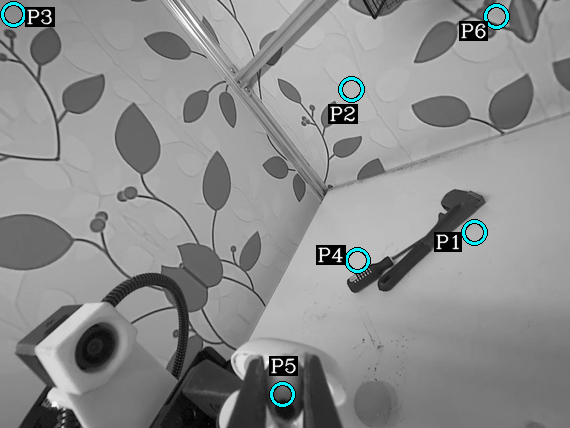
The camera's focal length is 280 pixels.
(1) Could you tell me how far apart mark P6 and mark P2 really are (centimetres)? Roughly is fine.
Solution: ~29 cm
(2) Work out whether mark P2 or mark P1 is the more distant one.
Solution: Mark P2
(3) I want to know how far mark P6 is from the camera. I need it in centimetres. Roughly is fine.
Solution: ~47 cm
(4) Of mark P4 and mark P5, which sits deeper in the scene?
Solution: Mark P4
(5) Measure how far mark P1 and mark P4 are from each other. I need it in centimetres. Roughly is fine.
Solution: ~22 cm
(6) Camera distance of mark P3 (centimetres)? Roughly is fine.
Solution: ~55 cm
